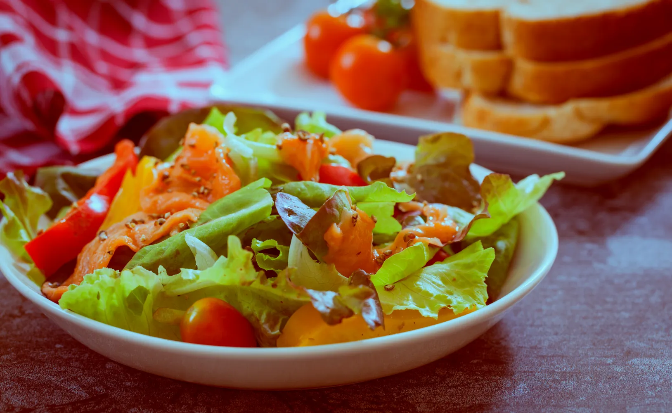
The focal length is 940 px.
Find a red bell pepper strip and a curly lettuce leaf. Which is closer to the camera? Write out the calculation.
Red bell pepper strip: pixel (81, 216), depth ≈ 35.8 cm
Curly lettuce leaf: pixel (259, 292), depth ≈ 31.2 cm
Comparison: 31.2 < 35.8
Closer: curly lettuce leaf
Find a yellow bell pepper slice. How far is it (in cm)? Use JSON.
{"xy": [351, 327], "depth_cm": 30.3}
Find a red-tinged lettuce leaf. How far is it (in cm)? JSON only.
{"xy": [181, 121], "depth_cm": 41.8}
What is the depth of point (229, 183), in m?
0.35
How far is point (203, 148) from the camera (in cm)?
36.2
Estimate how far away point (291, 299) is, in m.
0.31
